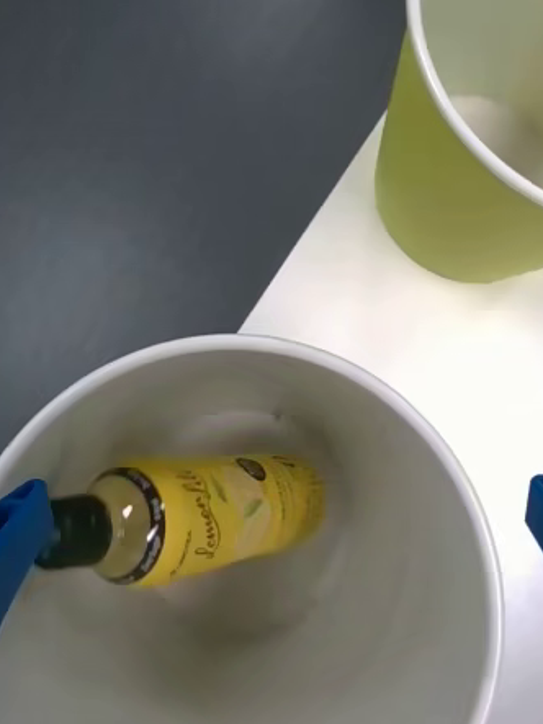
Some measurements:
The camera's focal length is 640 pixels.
Question: When you look at this photo, can you tell me which of the two, the surface at (195, 147) or the surface at (311, 549), is positioned farther away from the camera that took it?
Answer: The surface at (195, 147).

Question: What is the distance between the camera and the surface at (136, 146) in mm?
Answer: 1197mm.

Question: For this image, determine the depth of the surface at (252, 397). (Unit: mm)
Answer: 417mm.

Question: I need to know: is the surface at (542, 154) over 300mm from the camera? Answer yes or no.
Answer: Yes.

Question: I want to know how far the surface at (255, 205) is from the surface at (542, 154). (Unit: mm)
Answer: 749mm.

Question: Give an estimate of the distance between the surface at (195, 147) and the surface at (136, 146). (Unit: mm)
Answer: 111mm.

